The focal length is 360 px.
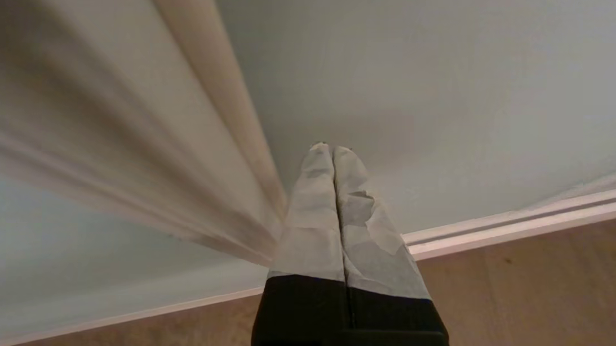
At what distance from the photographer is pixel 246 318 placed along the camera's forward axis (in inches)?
30.82

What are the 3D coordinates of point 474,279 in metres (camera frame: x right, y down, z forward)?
(0.382, 0.246, 0.842)

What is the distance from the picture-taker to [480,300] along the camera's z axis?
0.83 metres

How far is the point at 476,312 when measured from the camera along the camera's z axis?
81.6 centimetres

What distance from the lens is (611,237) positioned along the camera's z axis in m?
0.86

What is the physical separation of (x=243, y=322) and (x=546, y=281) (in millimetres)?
692

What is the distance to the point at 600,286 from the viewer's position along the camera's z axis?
830 mm

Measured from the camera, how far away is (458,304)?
82.1 centimetres

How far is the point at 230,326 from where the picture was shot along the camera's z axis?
777 mm

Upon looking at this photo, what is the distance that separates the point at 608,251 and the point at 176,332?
1.00 m

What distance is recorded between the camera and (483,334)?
79.8cm

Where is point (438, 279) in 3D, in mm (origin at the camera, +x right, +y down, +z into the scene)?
(299, 244, 838)

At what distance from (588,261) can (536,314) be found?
0.18 m

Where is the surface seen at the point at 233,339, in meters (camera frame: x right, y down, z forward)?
(-0.159, 0.356, 0.767)

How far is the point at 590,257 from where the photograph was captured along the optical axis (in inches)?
33.61

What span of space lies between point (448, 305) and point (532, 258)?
235 millimetres
